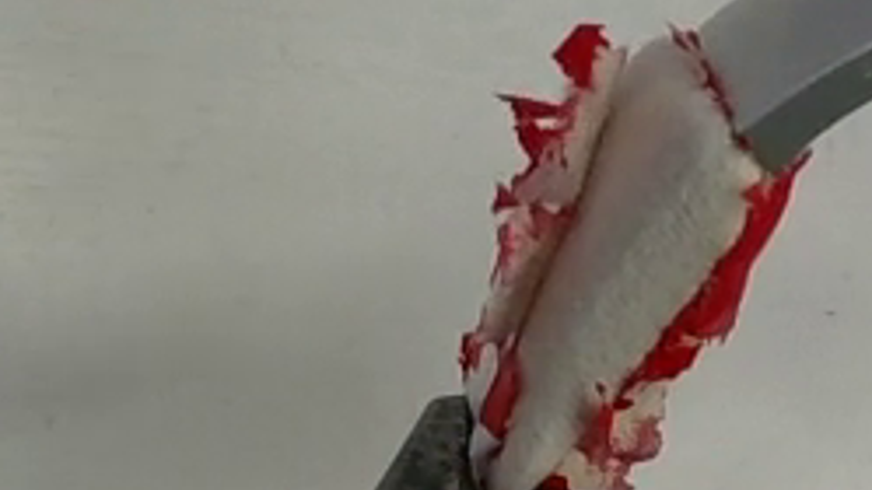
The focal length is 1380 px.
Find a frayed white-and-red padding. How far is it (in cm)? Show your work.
Location: (642, 208)
Endpoints: (493, 256), (738, 302)
Apparent size = sqrt((738 - 493)^2 + (302 - 256)^2) = 249 px
Physical size: about 2.0 cm
Distance from the camera = focal length * physical size / apparent size = 1380 * 2.0 / 249 = 11.1 cm
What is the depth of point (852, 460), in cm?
59.9
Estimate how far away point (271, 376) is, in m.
0.381
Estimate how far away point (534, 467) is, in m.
0.115
